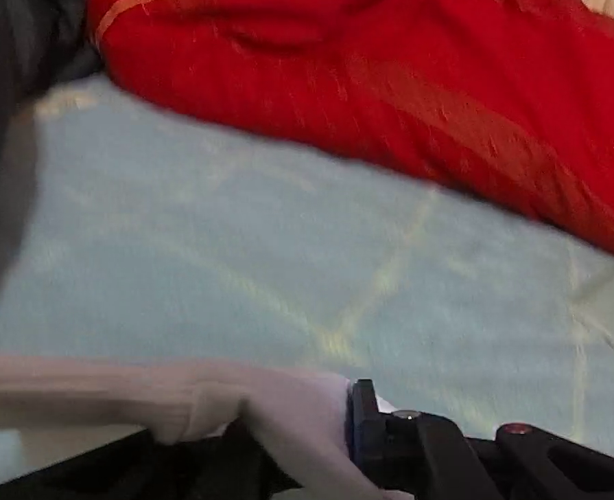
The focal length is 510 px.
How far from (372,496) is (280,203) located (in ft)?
1.039

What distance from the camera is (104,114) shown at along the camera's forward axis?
0.468m

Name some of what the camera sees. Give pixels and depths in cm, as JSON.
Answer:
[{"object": "sheet", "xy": [282, 253], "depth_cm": 34.2}, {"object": "white sleeve", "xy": [110, 391], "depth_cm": 9.3}]

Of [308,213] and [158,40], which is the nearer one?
[308,213]

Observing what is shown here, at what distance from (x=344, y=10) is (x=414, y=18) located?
0.289 ft

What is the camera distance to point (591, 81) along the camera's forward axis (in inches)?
20.02

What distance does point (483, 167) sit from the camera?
453 mm

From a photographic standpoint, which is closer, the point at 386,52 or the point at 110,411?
the point at 110,411

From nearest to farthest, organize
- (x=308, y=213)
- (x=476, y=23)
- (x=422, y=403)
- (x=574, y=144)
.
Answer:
(x=422, y=403)
(x=308, y=213)
(x=574, y=144)
(x=476, y=23)

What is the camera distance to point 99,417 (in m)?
0.094

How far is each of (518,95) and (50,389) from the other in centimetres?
50.2

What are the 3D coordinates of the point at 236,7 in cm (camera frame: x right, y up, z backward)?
(-7.7, 25.2, -49.2)

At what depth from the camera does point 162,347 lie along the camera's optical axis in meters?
0.249

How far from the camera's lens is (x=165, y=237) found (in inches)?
12.79

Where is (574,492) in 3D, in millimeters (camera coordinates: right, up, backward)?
(40, -37, -64)

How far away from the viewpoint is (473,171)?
0.458 m

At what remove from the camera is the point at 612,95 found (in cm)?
50.6

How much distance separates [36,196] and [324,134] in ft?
0.869
